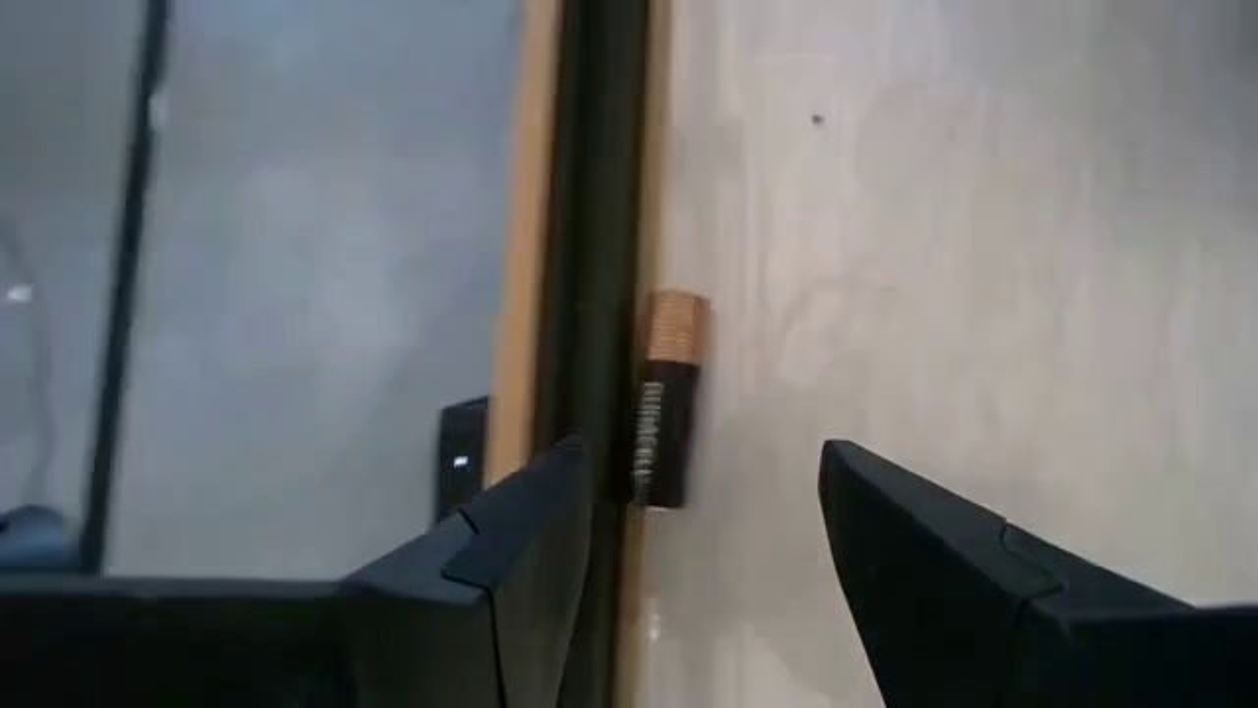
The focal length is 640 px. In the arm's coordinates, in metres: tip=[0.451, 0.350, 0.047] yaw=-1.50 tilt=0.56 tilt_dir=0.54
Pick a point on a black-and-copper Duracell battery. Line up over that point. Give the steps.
Black-and-copper Duracell battery: pixel (679, 307)
Going straight down, the gripper lands at: (726, 467)
Offset right in the image ~ -0.007 m
Offset up in the image ~ 0.036 m
Image right, in the arm's axes = (cos(yaw), sin(yaw)) = (cos(-1.50), sin(-1.50)) = (0.071, -0.997)
Image up, in the arm's axes = (-sin(yaw), cos(yaw)) = (0.997, 0.071)
Move = offset right * image right + offset up * image up = -0.007 * (0.071, -0.997) + 0.036 * (0.997, 0.071) = (0.035, 0.010) m
New position = tip + move = (0.451, 0.350) + (0.035, 0.010) = (0.486, 0.360) m
Distance to move = sqrt(0.035**2 + 0.010**2) = 0.036 m
Lined up before moving (within 0.02 m)? 0.036 >= 0.02, so no
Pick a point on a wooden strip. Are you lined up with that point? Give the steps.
Wooden strip: pixel (539, 50)
Going straight down, the gripper lands at: (726, 467)
Offset right in the image ~ -0.039 m
Offset up in the image ~ 0.100 m
Image right, in the arm's axes = (cos(yaw), sin(yaw)) = (cos(-1.50), sin(-1.50)) = (0.071, -0.997)
Image up, in the arm's axes = (-sin(yaw), cos(yaw)) = (0.997, 0.071)
Move = offset right * image right + offset up * image up = -0.039 * (0.071, -0.997) + 0.100 * (0.997, 0.071) = (0.097, 0.046) m
New position = tip + move = (0.451, 0.350) + (0.097, 0.046) = (0.548, 0.396) m
Distance to move = sqrt(0.097**2 + 0.046**2) = 0.107 m
Lined up (within 0.02 m)? 0.107 >= 0.02, so no
